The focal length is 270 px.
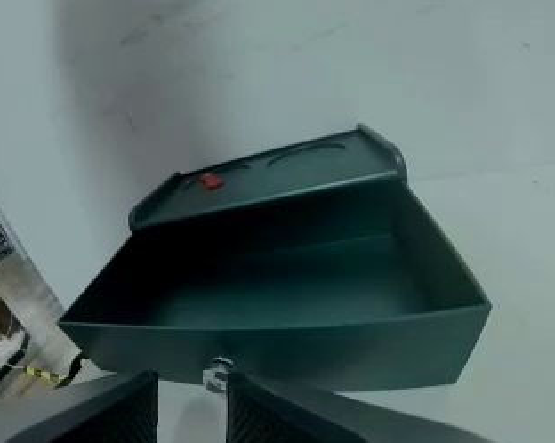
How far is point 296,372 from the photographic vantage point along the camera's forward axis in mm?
123

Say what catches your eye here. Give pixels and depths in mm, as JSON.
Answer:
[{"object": "drawer", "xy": [294, 305], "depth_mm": 193}]

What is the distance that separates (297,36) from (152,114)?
0.210 meters

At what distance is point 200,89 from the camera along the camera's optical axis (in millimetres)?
313

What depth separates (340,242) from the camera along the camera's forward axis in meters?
0.244

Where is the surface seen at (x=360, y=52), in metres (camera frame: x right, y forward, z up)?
(0.097, 0.278, 0.179)

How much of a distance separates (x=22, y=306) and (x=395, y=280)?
295.5cm

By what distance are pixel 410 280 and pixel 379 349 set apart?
7.9cm

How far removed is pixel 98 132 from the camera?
35.0 cm

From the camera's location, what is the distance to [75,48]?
0.947 ft

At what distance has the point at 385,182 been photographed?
201 mm

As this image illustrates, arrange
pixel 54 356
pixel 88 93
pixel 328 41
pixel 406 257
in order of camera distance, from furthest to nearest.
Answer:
pixel 54 356 → pixel 88 93 → pixel 328 41 → pixel 406 257

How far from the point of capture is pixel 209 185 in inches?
11.28

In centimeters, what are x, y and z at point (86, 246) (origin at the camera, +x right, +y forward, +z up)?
(-39.6, 46.5, -4.7)

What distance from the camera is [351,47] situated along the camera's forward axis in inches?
10.90

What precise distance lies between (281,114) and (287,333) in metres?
0.270

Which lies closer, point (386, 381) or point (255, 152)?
point (386, 381)

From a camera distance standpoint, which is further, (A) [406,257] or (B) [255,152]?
(B) [255,152]
